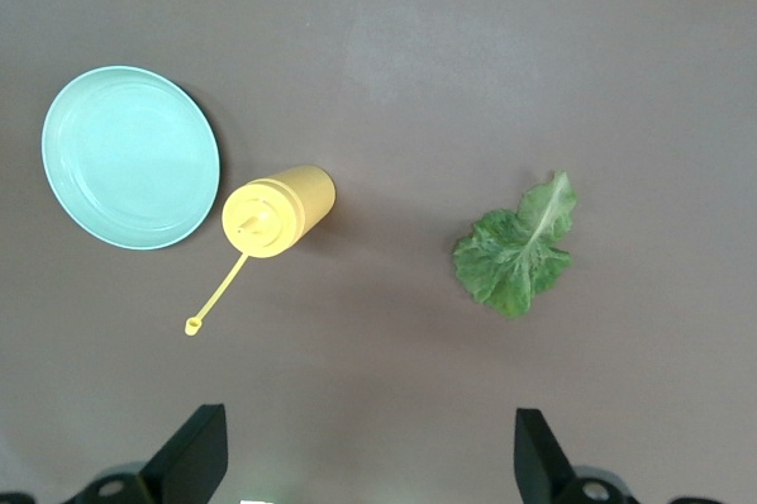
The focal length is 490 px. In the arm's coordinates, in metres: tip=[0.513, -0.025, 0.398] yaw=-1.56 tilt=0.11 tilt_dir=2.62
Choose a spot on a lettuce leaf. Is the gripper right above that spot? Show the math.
Lettuce leaf: at (508, 262)
Spot straight below the gripper: (414, 219)
Gap right in the image ≈ 0.105 m
Gap up in the image ≈ -0.046 m
Image right, in the arm's axes = (cos(yaw), sin(yaw)) = (cos(-1.56), sin(-1.56)) = (0.011, -1.000)
Image up, in the arm's axes = (-sin(yaw), cos(yaw)) = (1.000, 0.011)
Move = gap right · image right + gap up · image up = 0.105 · (0.011, -1.000) + (-0.046) · (1.000, 0.011) = (-0.045, -0.106) m
New position = tip + move = (0.513, -0.025) + (-0.045, -0.106) = (0.468, -0.131) m
Distance to move = √((-0.045)² + (-0.106)²) = 0.115 m
Lined up (within 0.02 m)? 0.115 ≥ 0.02, so no
